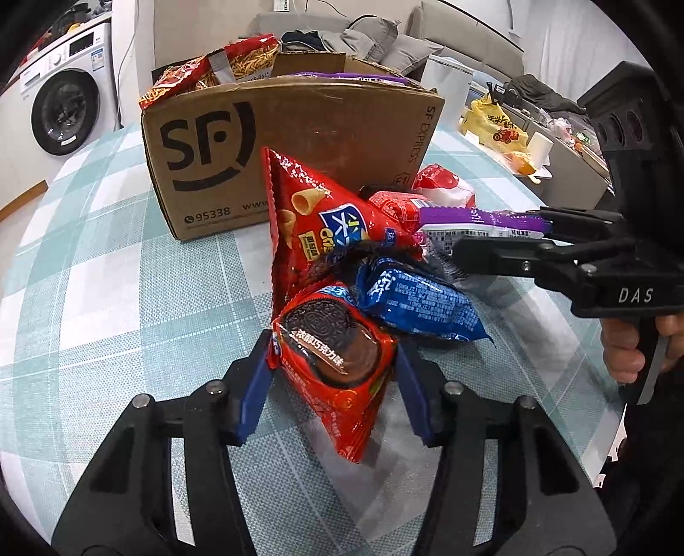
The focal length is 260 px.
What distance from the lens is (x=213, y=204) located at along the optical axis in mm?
167

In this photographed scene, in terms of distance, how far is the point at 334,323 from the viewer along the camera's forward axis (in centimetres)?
11.0

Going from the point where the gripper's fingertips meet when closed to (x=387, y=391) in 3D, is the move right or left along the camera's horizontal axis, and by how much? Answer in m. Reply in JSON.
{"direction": "right", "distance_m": 0.029}

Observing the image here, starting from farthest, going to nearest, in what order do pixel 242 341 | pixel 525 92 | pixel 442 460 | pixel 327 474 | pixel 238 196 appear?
pixel 525 92 → pixel 238 196 → pixel 242 341 → pixel 327 474 → pixel 442 460

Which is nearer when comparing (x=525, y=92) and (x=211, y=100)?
(x=211, y=100)

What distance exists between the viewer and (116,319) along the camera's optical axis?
132 mm

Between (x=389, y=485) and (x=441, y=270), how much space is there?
0.382 feet

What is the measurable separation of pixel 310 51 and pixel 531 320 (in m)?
0.362

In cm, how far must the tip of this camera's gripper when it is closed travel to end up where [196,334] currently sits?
8.3

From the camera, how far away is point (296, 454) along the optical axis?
0.347 ft

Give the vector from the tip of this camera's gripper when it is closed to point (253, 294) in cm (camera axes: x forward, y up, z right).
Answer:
(3.2, 1.8, -5.1)

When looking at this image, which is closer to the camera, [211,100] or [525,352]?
[211,100]

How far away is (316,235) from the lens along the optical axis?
4.35 inches

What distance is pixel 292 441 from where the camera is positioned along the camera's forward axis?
11.0 centimetres

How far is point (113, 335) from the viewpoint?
0.408 ft

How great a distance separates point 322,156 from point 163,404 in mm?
170

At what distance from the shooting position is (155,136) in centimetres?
11.0

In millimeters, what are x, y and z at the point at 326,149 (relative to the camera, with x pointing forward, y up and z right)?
(168, 81, -5)

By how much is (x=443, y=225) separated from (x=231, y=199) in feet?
0.452

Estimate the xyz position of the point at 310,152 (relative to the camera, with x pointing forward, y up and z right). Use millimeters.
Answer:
(165, 78, -17)

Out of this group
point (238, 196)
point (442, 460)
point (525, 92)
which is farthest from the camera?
point (525, 92)

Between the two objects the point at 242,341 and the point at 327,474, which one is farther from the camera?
the point at 242,341

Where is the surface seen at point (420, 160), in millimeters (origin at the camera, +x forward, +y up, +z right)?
(202, 91, 73)

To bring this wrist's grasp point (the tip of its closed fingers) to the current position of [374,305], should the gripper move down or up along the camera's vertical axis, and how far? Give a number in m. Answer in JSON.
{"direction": "up", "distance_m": 0.019}

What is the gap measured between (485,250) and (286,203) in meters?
0.094

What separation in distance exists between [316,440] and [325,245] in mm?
97

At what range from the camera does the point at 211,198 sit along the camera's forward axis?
0.162 m
